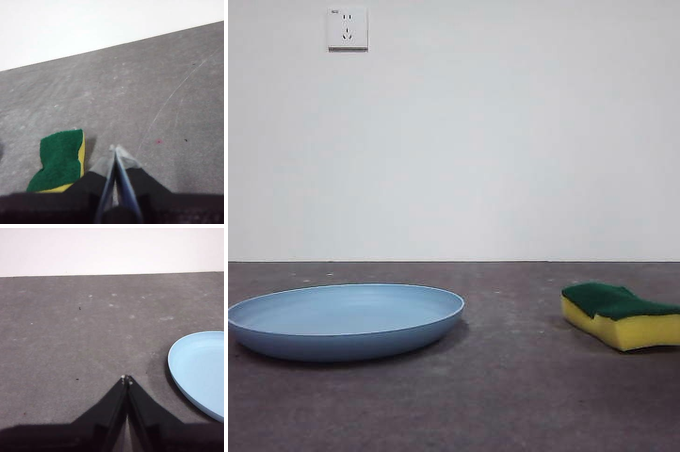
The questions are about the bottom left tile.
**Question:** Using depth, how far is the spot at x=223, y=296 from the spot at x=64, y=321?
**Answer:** approx. 45 centimeters

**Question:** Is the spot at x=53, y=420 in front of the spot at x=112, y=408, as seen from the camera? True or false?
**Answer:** false

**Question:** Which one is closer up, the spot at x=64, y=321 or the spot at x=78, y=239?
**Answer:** the spot at x=64, y=321

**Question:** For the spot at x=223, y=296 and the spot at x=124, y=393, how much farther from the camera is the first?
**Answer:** approx. 48 centimeters

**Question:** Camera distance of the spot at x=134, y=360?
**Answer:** approx. 34 centimeters

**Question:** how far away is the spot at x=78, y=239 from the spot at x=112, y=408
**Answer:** approx. 71 centimeters

